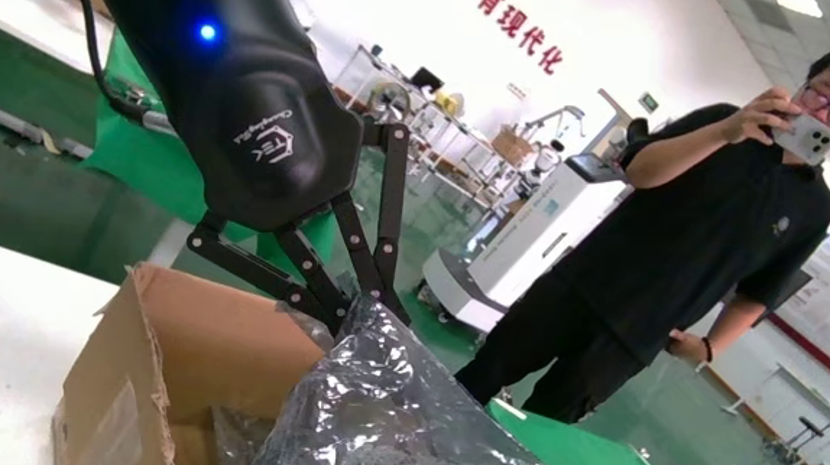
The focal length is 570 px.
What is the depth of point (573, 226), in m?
3.016
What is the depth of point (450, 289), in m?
3.062
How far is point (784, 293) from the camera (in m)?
1.545
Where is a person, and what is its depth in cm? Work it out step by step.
Position in the image: (660, 234)
Edge pixels: (621, 203), (769, 306)
Apparent span = √((769 - 621)² + (306 - 203)²) = 180 px
Real span ≈ 49.5 cm
Distance from the camera = focal length · real span / apparent span = 570 · 49.5 / 180 = 156.8 cm
